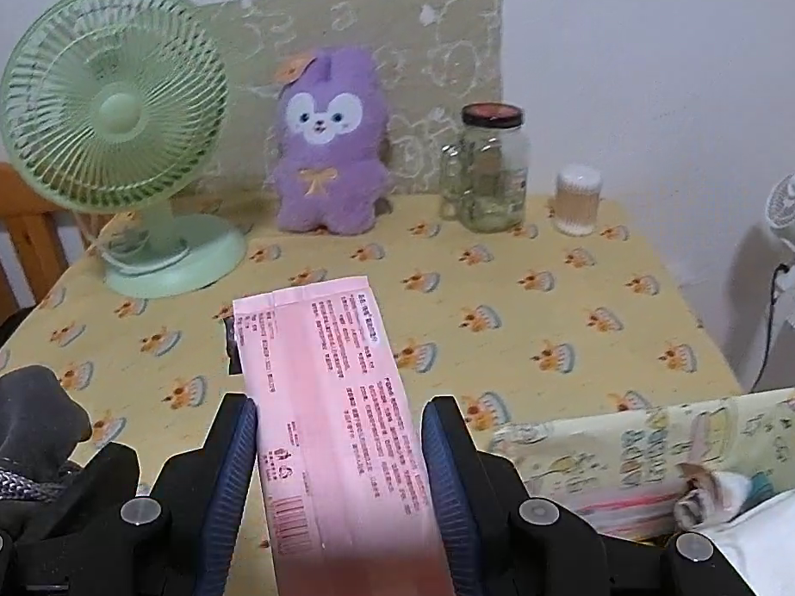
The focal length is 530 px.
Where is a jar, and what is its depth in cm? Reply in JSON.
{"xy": [488, 160], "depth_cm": 56.1}
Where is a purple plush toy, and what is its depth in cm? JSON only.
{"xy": [331, 176], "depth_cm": 59.4}
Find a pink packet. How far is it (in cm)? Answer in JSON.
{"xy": [359, 561], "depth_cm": 10.3}
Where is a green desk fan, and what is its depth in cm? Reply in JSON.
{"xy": [115, 87], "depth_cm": 39.3}
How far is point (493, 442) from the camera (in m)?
0.22
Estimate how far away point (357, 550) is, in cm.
10.4
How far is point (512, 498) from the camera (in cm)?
8.2
